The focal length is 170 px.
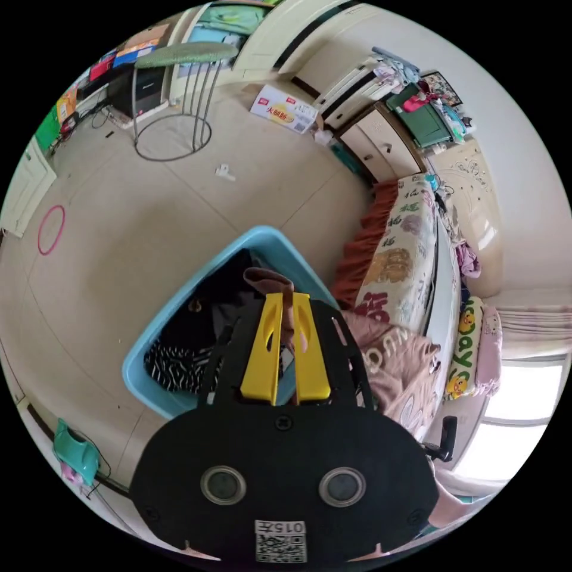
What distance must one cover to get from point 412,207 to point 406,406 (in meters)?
0.817

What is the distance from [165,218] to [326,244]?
72.2cm

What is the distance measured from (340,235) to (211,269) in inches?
29.09

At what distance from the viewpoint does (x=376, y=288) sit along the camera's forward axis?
47.0cm

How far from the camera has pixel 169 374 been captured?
0.333 m

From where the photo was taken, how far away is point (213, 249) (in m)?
0.563

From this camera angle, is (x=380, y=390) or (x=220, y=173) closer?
(x=380, y=390)

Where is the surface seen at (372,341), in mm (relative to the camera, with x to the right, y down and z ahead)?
(203, 122, 361)

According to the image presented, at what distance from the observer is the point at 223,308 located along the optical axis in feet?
1.294

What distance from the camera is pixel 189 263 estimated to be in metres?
0.524

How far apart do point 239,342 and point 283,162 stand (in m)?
0.958

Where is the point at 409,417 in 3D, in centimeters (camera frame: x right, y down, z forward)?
(39.9, 41.6, 36.0)

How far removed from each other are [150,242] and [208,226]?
228 mm

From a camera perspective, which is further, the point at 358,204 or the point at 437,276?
the point at 358,204

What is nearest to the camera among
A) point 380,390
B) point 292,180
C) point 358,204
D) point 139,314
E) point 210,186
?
point 380,390

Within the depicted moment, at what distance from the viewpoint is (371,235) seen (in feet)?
2.246

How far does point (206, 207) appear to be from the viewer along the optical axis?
55.5 cm

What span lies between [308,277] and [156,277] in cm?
50.6

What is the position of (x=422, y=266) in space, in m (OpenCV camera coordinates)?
(0.465, -0.083, 0.461)

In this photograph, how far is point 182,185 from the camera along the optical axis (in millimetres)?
507

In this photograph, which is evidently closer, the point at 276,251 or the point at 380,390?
the point at 380,390

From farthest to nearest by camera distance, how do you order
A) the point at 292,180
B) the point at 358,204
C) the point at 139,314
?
1. the point at 358,204
2. the point at 292,180
3. the point at 139,314

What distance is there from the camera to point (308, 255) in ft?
2.452
